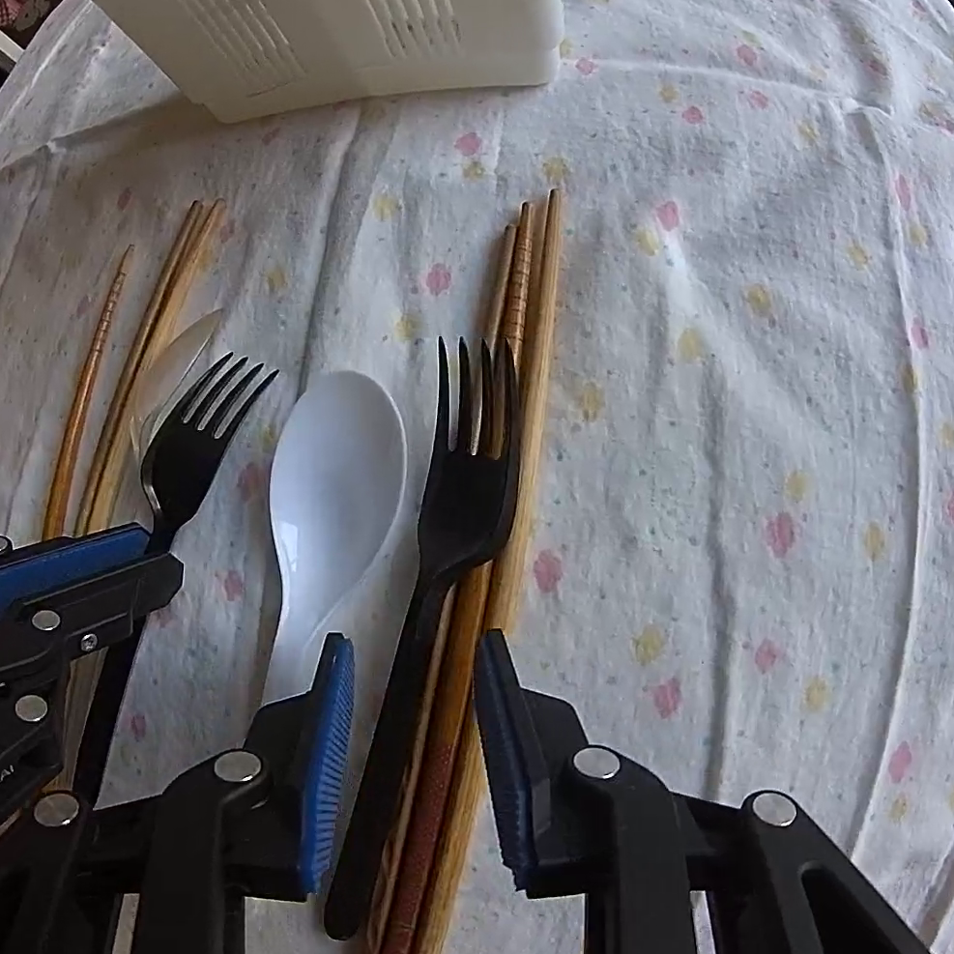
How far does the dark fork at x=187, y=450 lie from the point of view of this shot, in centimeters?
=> 16.3 centimeters
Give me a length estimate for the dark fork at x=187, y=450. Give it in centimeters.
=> 5.3 centimeters
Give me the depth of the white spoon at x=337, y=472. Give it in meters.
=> 0.156 meters
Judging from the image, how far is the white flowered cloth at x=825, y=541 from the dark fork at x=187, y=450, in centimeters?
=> 17.4 centimeters
